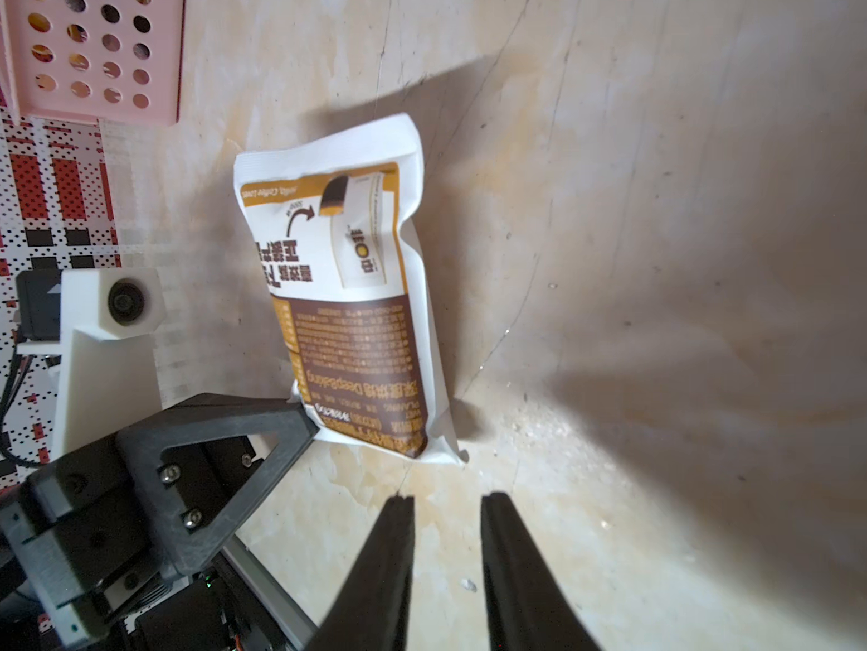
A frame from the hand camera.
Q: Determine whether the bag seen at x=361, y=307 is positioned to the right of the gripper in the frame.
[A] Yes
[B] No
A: B
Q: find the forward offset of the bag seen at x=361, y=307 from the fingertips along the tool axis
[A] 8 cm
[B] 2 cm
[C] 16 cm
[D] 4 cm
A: D
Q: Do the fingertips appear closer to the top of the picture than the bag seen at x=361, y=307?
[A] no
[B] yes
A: A
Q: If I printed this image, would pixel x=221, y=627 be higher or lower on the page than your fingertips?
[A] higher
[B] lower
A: B
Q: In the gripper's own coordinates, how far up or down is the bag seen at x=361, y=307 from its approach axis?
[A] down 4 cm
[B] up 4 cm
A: B
